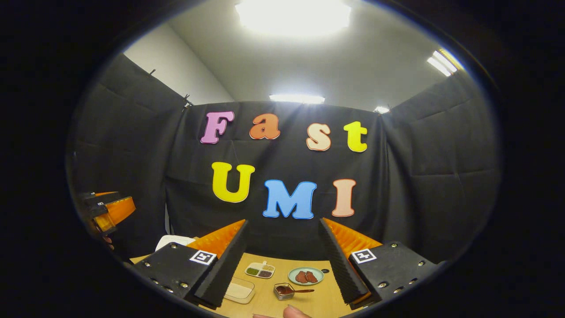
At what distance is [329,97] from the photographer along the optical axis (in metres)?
2.857

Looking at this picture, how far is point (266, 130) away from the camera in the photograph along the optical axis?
1.018 m

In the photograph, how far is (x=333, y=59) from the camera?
1.680m

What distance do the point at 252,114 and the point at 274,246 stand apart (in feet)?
3.810

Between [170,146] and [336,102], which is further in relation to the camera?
[336,102]

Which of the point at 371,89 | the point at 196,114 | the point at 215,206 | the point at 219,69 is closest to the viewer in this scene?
the point at 215,206

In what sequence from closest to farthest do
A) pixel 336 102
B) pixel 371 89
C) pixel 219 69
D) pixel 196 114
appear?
pixel 196 114 → pixel 219 69 → pixel 371 89 → pixel 336 102

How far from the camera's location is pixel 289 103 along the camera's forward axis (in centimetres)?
108.2

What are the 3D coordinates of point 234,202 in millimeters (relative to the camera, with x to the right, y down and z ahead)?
(-352, 327, 930)

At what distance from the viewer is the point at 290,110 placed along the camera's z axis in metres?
1.064

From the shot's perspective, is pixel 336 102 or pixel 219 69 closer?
pixel 219 69

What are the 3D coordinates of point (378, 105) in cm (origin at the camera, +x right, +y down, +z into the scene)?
(239.1, -160.7, 274.4)

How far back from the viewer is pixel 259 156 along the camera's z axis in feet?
3.227

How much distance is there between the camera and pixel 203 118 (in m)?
1.044

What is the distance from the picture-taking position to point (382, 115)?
40.22 inches

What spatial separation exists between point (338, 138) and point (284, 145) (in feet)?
1.387

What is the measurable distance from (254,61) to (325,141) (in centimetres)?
212.0

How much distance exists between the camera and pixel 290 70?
210.0cm

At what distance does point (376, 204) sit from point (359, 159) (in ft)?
1.381

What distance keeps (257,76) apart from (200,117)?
185.3 cm

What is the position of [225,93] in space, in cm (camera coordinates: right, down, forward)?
(-126.7, -168.3, 256.8)

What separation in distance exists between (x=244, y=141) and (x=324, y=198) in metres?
0.741

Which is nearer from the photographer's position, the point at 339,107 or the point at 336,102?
the point at 339,107
